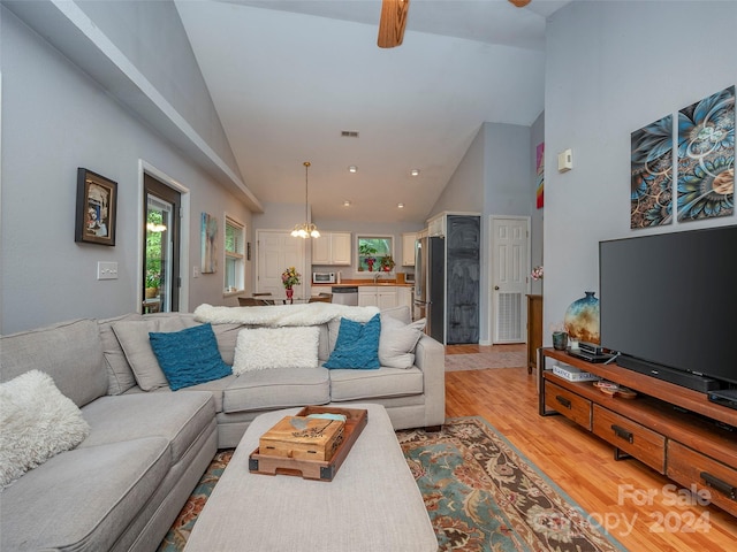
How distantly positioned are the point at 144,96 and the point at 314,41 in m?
2.11

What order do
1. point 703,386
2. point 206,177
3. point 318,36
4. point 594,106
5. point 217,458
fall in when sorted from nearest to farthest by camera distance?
point 703,386 < point 217,458 < point 594,106 < point 318,36 < point 206,177

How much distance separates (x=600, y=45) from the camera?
2.62 meters

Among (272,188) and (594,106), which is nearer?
(594,106)

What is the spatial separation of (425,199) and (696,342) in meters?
5.61

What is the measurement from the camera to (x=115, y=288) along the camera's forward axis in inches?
100

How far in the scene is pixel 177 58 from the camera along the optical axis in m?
3.26

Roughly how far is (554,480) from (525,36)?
422 centimetres

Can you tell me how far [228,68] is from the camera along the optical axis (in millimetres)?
3977

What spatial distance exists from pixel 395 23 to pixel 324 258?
19.2ft

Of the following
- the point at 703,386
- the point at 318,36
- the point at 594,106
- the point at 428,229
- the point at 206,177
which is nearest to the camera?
the point at 703,386

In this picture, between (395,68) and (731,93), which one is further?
(395,68)

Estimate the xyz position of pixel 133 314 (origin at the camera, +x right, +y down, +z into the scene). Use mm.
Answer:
(-1636, 268, 2297)

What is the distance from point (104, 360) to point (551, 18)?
4518 millimetres

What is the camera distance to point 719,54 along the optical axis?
186cm

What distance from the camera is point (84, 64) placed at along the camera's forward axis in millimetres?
2082

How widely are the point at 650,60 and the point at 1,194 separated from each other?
154 inches

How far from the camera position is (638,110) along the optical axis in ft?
7.64

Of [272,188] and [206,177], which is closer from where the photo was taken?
[206,177]

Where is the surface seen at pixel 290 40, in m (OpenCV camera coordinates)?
(-0.87, -2.64, 3.70)

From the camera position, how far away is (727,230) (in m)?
1.61

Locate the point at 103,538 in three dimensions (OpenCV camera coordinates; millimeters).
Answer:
(-760, 754, 947)

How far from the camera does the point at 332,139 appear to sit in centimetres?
521
